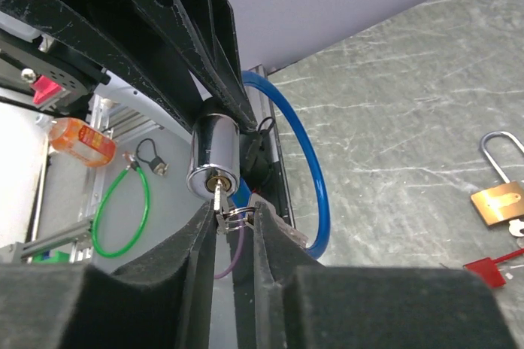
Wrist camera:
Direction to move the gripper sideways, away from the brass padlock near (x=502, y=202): left.
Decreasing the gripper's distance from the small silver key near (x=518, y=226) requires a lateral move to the right.
